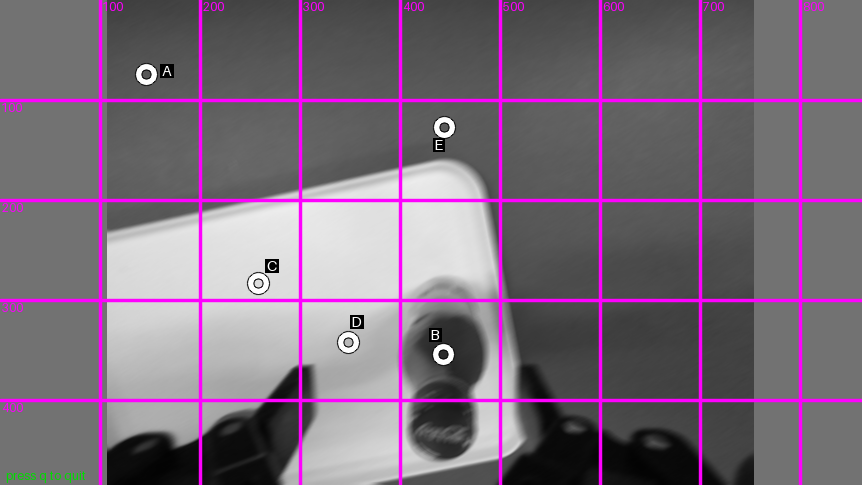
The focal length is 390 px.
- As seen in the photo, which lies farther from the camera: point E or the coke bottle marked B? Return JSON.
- {"result": "point E"}
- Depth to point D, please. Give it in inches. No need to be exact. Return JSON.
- {"result_in": 12}
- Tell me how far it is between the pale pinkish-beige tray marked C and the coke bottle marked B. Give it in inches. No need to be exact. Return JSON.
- {"result_in": 7}
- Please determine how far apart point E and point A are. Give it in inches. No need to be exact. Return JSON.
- {"result_in": 9}
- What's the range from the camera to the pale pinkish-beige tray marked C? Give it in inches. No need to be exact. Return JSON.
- {"result_in": 12}
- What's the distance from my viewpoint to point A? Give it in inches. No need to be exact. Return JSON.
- {"result_in": 11}
